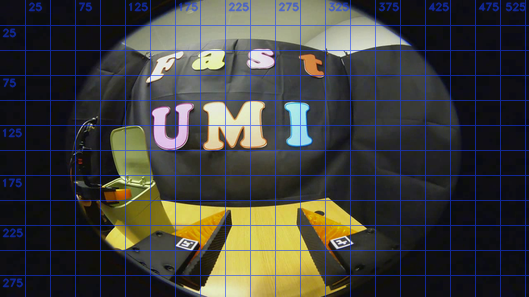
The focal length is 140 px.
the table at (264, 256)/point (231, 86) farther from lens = Point (231, 86).
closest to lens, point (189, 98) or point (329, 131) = Point (189, 98).
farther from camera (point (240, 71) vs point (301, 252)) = Point (240, 71).
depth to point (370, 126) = 71 centimeters.
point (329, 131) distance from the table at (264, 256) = 88 centimeters.
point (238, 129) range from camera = 72 centimeters.
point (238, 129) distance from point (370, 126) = 90 centimeters.
